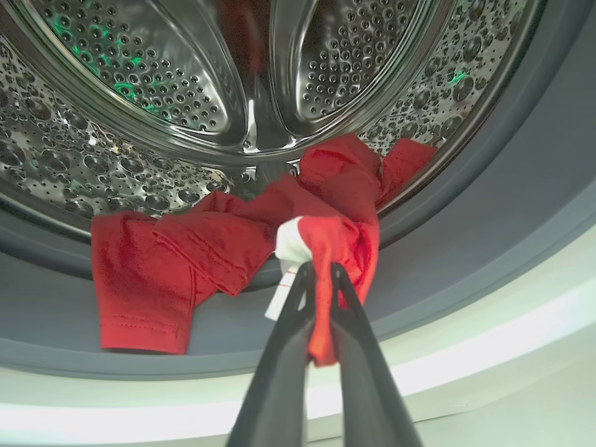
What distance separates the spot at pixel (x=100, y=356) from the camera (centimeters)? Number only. 14.8
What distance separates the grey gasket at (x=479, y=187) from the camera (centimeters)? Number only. 13.8
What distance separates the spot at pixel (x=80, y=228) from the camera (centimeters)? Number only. 18.0
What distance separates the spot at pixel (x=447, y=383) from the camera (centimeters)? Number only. 20.1
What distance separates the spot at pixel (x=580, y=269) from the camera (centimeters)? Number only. 13.6
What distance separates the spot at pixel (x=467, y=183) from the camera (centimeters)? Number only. 14.8
